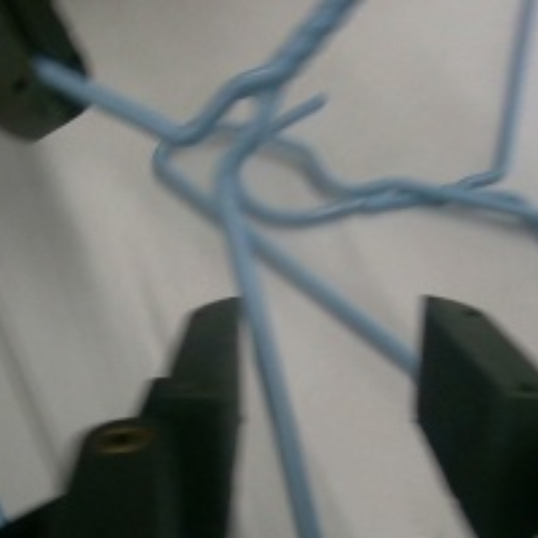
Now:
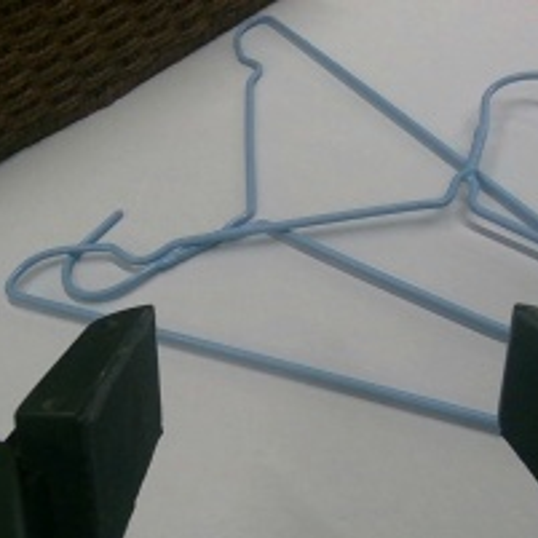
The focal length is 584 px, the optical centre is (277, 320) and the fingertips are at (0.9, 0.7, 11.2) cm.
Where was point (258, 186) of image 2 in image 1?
[516, 137]
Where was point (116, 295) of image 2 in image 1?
[293, 224]
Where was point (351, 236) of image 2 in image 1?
out of view
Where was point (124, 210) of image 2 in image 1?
[330, 96]
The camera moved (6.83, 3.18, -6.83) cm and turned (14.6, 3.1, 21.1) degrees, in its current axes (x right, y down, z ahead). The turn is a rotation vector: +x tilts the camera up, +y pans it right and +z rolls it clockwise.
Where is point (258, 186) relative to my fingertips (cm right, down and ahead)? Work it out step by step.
Match in image 1: (516, 137)
Lens distortion: small
With the camera's turn undone = (516, 137) rotated by (-14.6, -3.1, -21.1) degrees = (418, 229)
Parallax in x = 418 − 258 = 160 px
Pixels from centre = 418 − 277 = 141 px
Depth = (focal length × move right − pixels from centre × move ahead) ÷ parallax = (584 × 6.83 − 141 × (-6.83)) ÷ 160 = (3988.72 − (-963.03)) ÷ 160 = 4951.75 ÷ 160 = 30.9 cm
Right of the camera = (x − centre x) × depth ÷ focal length = (258 − 277) × 30.9 ÷ 584 = -1.0 cm
Down from the camera = (y − centre y) × depth ÷ focal length = (186 − 320) × 30.9 ÷ 584 = -7.1 cm
From the fingertips = (right, down, depth) − fingertips = (-1.0, -7.1, 30.9) − (0.9, 0.7, 11.2) = (-1.9, -7.8, 19.7) cm
Between the fingers? no
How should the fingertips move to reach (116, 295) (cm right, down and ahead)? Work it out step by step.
Match in image 1: (293, 224)
Lens distortion: small
With the camera's turn undone = (293, 224) rotated by (-14.6, -3.1, -21.1) degrees = (254, 377)
Parallax in x = 254 − 116 = 138 px
Pixels from centre = 254 − 277 = -23 px
Depth = (focal length × move right − pixels from centre × move ahead) ÷ parallax = (584 × 6.83 − (-23) × (-6.83)) ÷ 138 = (3988.72 − 157.09) ÷ 138 = 3831.63 ÷ 138 = 27.8 cm
Right of the camera = (x − centre x) × depth ÷ focal length = (116 − 277) × 27.8 ÷ 584 = -7.7 cm
Down from the camera = (y − centre y) × depth ÷ focal length = (295 − 320) × 27.8 ÷ 584 = -1.2 cm
From the fingertips = (right, down, depth) − fingertips = (-7.7, -1.2, 27.8) − (0.9, 0.7, 11.2) = (-8.6, -1.9, 16.6) cm
Between the fingers? no
